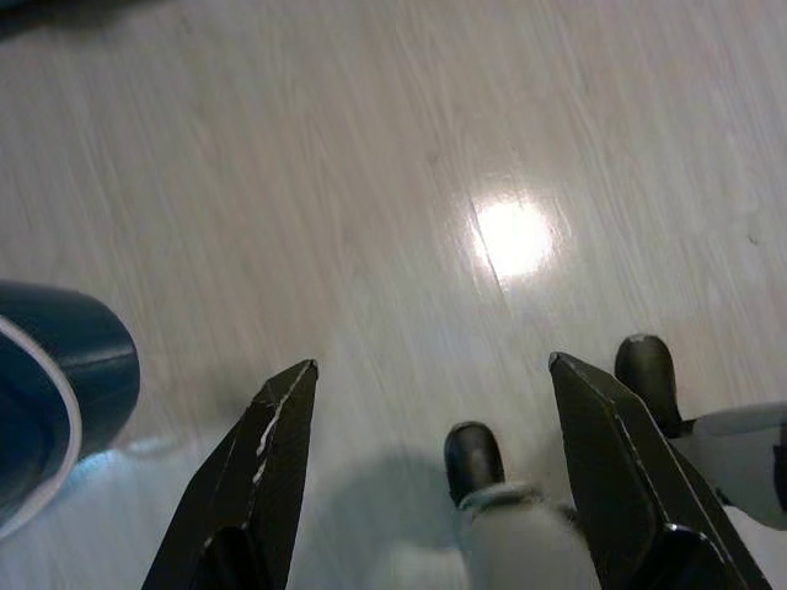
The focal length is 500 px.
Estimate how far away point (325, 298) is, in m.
0.655
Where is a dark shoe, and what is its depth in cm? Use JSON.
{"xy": [474, 464], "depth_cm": 60.7}
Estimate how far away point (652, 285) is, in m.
0.637
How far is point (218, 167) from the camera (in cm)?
65.9
